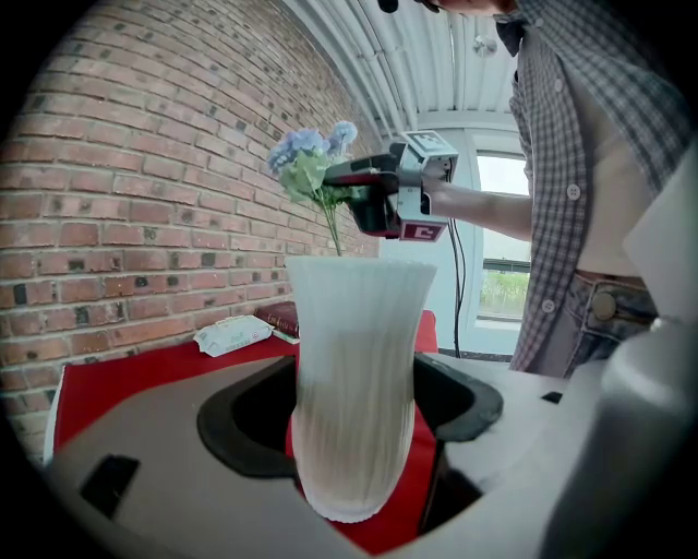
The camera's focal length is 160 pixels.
Prompt: Which has the larger depth value, the spot at pixel <472, 314> or the dark red book @ <286, 318>?
Response: The spot at pixel <472, 314>.

Prompt: Of the two, the vase @ <354, 381> and the spot at pixel <206, 353>, which one is farther back?
Response: The spot at pixel <206, 353>.

Prompt: distance camera the spot at pixel <381, 185>
Response: 20.8 cm.

